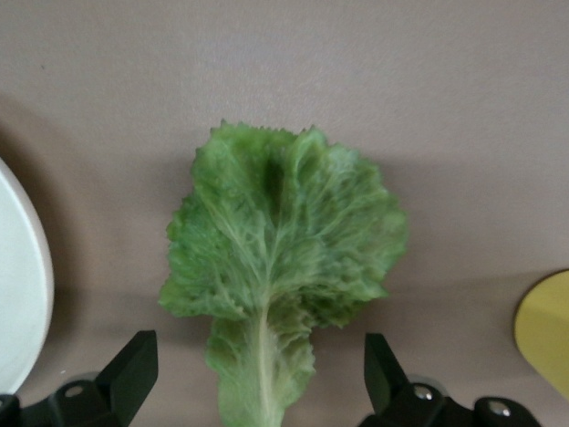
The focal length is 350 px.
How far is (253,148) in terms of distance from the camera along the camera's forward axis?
0.171 m

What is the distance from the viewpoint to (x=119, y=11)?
168 millimetres

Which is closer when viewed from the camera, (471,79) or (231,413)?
(471,79)

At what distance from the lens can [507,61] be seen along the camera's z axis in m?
0.166

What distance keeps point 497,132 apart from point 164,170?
0.557 feet

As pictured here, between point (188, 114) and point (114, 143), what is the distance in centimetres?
4.2

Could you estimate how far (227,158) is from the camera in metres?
0.168

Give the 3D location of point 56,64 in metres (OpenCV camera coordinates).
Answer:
(-0.113, -0.074, 0.174)

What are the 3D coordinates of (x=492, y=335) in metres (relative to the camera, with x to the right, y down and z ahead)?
(0.118, 0.069, 0.196)

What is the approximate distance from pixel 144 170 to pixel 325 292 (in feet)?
0.373

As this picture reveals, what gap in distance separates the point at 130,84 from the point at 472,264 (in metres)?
0.201

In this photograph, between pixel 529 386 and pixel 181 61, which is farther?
pixel 529 386

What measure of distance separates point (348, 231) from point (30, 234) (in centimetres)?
15.5

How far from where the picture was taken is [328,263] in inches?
6.91

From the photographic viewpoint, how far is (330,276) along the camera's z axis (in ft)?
0.575

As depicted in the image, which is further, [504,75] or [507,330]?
[507,330]

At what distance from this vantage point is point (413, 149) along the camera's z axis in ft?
0.580

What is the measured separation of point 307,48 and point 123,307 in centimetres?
17.2

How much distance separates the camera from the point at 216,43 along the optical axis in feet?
0.557

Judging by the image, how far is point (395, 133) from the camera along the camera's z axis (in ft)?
0.576

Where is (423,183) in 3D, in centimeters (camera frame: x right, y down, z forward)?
(7.2, -1.5, 18.0)
